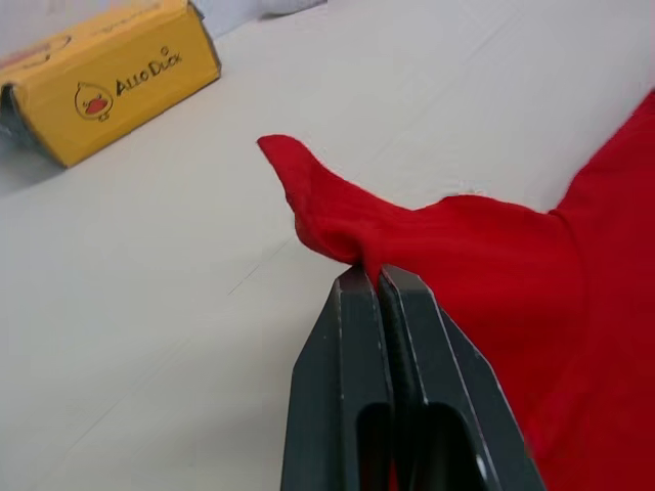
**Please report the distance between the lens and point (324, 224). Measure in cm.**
10.1 cm

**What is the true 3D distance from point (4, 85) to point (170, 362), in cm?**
29.3 cm

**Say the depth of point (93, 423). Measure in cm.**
16.9 cm

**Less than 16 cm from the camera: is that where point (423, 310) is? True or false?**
true

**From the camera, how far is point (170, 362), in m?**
0.183 m

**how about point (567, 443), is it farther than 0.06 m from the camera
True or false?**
true

